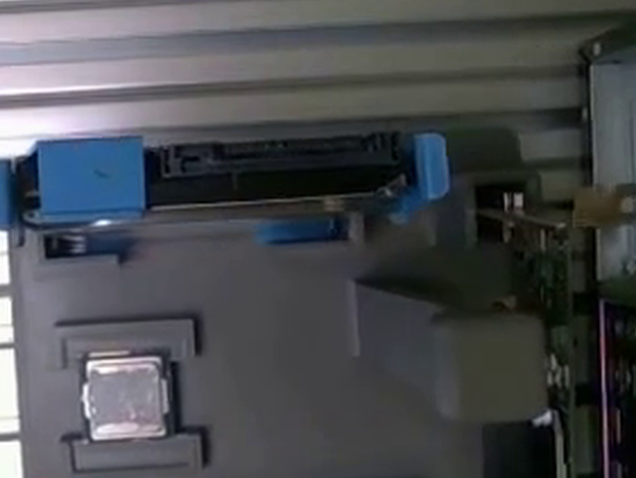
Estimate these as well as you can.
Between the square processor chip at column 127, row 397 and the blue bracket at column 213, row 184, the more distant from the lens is the square processor chip.
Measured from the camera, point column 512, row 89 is 400mm away.
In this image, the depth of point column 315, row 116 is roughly 385mm.
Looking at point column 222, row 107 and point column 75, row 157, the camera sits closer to point column 75, row 157.
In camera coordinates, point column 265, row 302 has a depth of 375mm.
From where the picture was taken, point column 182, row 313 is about 368mm away.
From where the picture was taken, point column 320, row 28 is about 385mm away.
